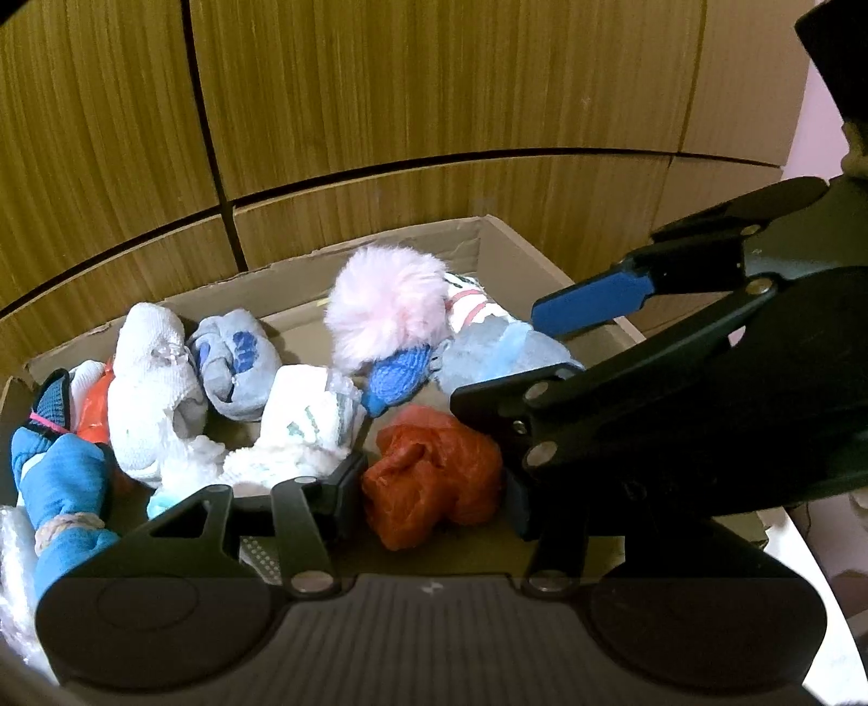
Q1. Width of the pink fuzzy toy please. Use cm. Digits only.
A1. 5.3

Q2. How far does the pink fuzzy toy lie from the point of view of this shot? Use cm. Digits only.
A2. 16.1

